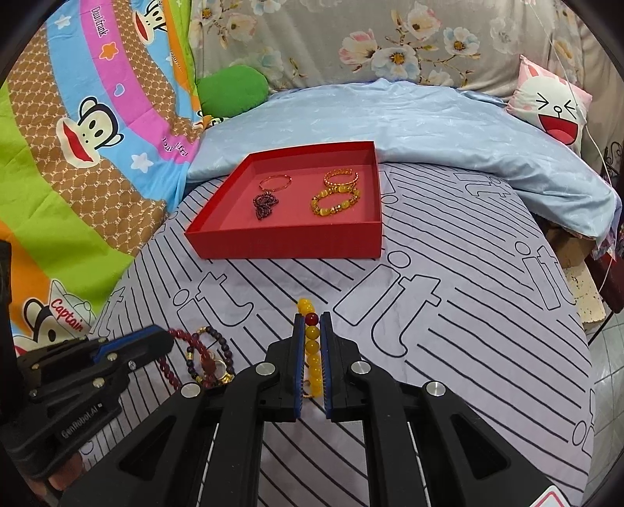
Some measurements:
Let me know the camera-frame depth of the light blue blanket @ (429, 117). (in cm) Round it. Around 50 cm.
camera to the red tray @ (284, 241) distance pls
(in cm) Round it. 26 cm or so.
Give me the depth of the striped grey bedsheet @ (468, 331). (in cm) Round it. Depth: 18 cm.
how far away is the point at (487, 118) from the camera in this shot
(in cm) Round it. Maybe 52 cm.
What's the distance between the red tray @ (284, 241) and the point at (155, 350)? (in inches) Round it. roughly 7 in
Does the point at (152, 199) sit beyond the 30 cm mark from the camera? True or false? True.
